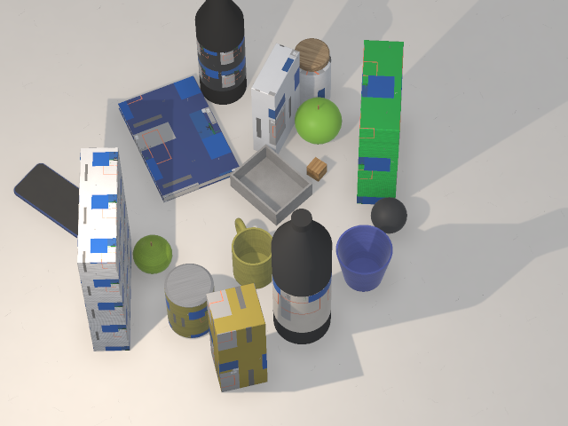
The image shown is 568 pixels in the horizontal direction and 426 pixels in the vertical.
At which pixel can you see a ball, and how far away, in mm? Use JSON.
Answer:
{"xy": [389, 215], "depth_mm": 3407}

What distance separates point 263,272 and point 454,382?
0.335 metres

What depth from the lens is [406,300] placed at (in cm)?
339.3

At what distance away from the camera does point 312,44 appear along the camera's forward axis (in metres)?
3.479

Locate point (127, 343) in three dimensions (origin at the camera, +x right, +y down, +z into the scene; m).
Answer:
(-0.236, 0.198, 3.335)

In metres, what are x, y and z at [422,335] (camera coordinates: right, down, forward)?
(0.211, 0.187, 3.363)

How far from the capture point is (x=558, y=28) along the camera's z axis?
364.2 cm

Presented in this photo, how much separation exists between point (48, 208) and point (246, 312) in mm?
463

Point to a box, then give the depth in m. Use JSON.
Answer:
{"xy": [276, 98], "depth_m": 3.381}

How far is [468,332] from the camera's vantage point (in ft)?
11.039

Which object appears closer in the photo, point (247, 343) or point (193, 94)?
point (247, 343)

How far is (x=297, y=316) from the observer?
3.277 meters

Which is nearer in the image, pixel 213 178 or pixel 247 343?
pixel 247 343

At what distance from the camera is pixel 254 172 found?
3506 mm

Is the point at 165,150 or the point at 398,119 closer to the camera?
the point at 398,119

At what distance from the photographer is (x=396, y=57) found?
10.989ft

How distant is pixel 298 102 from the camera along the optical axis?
3.526 metres

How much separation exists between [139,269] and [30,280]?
17.1 centimetres

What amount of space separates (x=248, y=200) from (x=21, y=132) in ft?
1.277
